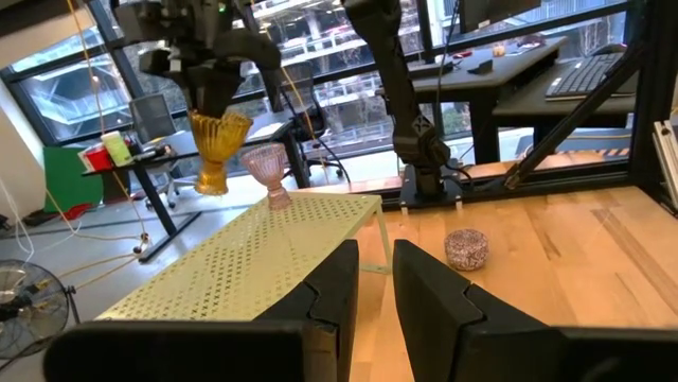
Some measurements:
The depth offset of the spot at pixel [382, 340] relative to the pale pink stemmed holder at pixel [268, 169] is -0.07 m.
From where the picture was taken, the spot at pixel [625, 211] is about 0.54 m away.
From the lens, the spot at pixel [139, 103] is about 3.46 m away.
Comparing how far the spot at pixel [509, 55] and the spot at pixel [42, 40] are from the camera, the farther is the spot at pixel [42, 40].
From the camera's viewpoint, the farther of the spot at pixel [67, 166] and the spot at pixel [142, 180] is the spot at pixel [67, 166].
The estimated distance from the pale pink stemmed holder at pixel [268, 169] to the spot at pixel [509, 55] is 1.06 m.
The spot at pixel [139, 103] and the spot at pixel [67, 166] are 1.55 m apart.
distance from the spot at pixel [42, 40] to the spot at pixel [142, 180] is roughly 2.12 m
